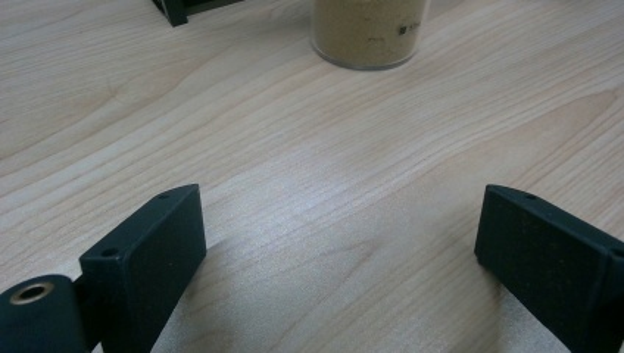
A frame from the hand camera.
Question: How much distance separates the camera from the spot at (x=220, y=61) (metres)? Digits only.
Answer: 0.185

Question: Say whether the spot at (x=108, y=112) sits closer to the lens than the spot at (x=610, y=43) does. (yes/no)
Answer: yes

Question: The spot at (x=231, y=222) and the spot at (x=220, y=99): which one is nearer to the camera?
Answer: spot at (x=231, y=222)

Question: Can you tell how far the spot at (x=476, y=87) is from the camera (metres)? Digits only.
Answer: 0.169

Question: How far is the spot at (x=220, y=61) away from the spot at (x=610, y=43) (metres)? Digits only.
Answer: 0.236

